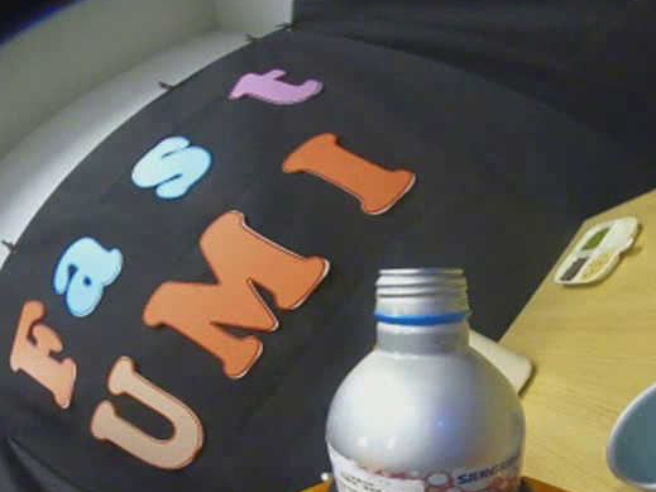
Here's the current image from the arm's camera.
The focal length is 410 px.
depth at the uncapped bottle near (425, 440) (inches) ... 3
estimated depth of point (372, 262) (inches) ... 33
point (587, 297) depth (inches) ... 18
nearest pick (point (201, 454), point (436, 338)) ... point (436, 338)
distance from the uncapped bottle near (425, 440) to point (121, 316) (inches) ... 38
